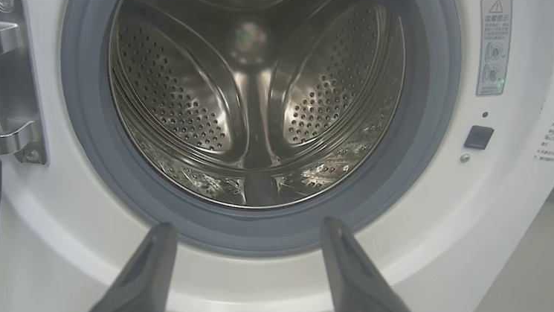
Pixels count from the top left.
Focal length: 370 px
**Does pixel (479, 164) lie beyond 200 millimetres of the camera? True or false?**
true

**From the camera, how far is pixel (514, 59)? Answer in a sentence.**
That's 304 millimetres.

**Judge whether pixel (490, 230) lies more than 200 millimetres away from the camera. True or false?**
true

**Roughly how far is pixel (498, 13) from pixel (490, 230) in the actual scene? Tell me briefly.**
Close to 210 millimetres.

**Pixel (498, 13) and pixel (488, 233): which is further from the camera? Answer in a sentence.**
My answer is pixel (488, 233).

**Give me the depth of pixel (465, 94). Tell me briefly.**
Somewhere near 316 millimetres.

